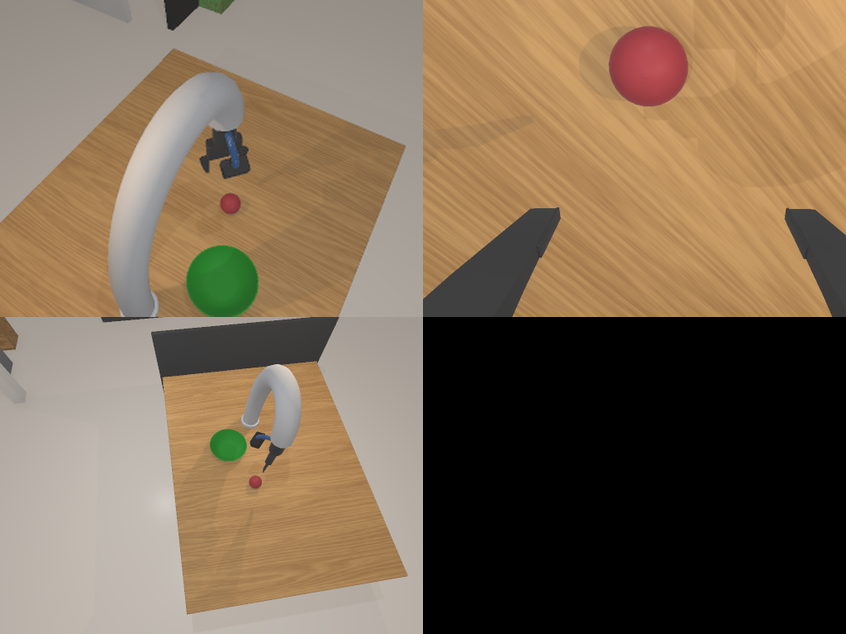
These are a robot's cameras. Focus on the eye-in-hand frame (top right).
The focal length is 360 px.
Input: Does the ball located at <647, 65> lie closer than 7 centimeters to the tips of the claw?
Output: no
